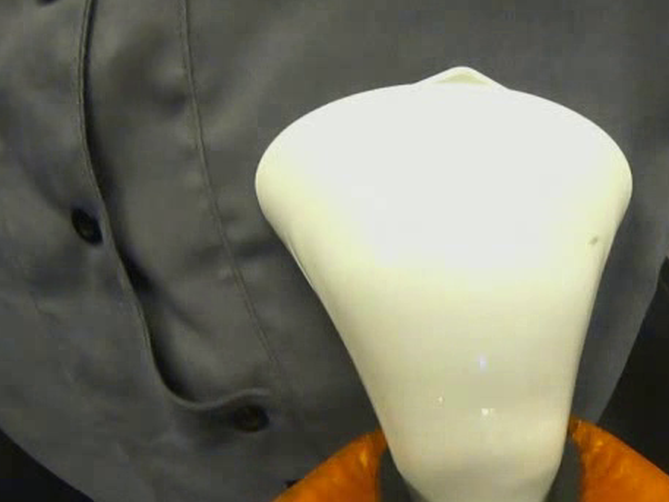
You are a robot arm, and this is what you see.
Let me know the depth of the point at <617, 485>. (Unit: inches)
about 3.2 inches
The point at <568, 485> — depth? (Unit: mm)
about 88 millimeters
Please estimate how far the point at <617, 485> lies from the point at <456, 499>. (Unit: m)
about 0.038 meters
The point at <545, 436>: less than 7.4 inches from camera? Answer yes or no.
yes
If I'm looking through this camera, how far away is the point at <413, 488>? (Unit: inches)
about 4.0 inches
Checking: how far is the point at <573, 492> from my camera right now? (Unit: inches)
about 3.3 inches
